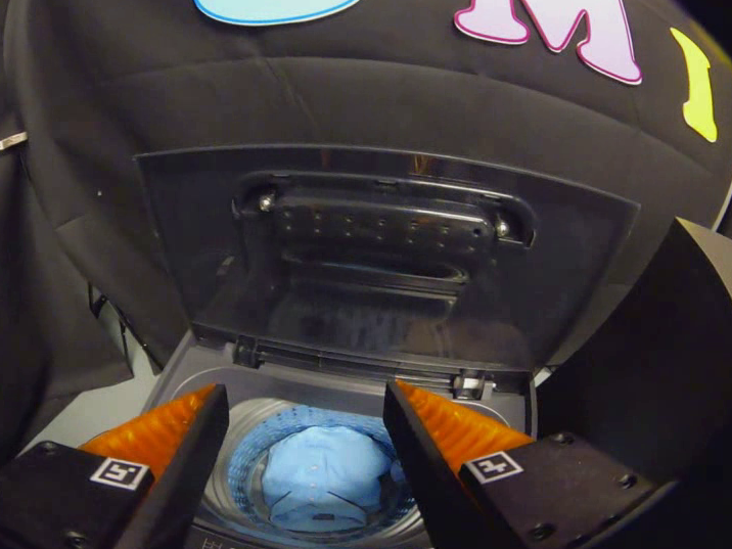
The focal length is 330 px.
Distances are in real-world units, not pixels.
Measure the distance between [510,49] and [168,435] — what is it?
22.66 inches

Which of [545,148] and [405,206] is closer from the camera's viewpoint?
[405,206]

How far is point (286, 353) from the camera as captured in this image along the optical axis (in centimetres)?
30.2

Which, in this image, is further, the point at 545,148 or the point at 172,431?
the point at 545,148

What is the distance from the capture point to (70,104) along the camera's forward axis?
0.39 metres

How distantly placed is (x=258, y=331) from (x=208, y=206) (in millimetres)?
147

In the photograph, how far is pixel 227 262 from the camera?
9.89 inches

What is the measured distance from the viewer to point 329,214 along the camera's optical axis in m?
0.21

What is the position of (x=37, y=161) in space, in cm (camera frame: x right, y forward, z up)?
(-72.7, 43.3, 29.2)

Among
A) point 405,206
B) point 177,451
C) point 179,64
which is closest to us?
point 177,451

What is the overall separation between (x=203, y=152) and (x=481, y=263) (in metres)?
0.21

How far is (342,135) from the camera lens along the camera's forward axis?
46.5 cm

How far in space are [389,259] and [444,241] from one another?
41mm

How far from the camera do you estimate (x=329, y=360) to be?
30.0 centimetres

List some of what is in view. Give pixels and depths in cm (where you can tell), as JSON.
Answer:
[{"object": "round drum", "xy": [241, 479]}, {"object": "light blue garment", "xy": [318, 479]}, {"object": "clip", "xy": [5, 144]}, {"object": "lid", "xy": [378, 256], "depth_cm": 22.9}]

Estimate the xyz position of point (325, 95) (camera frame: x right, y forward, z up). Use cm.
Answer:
(-4.8, 41.9, 29.7)

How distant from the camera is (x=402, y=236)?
8.46 inches

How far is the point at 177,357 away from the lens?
0.28 metres
